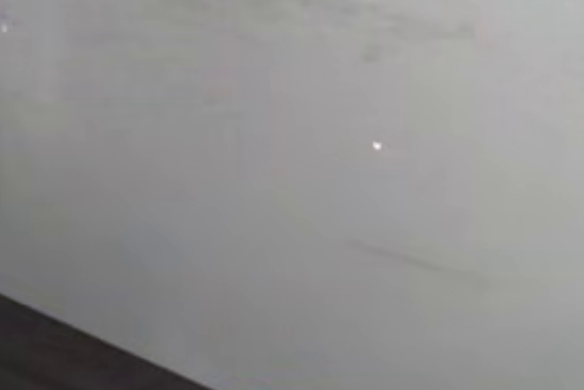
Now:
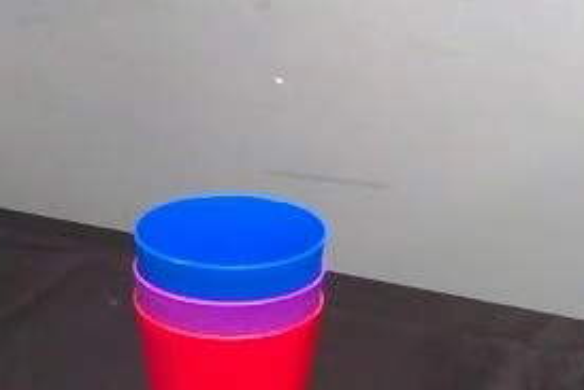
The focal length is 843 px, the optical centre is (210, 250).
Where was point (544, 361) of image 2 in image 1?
out of view
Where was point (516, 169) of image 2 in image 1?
out of view
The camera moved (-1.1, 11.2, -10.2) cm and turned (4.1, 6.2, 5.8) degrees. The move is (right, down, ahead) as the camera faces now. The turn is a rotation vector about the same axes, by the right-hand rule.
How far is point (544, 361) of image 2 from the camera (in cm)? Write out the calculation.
Match in image 1: out of view, so can't triangulate
Estimated depth ≈ 40.0 cm
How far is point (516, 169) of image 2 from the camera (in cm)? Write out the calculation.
Match in image 1: out of view, so can't triangulate
Estimated depth ≈ 71.0 cm
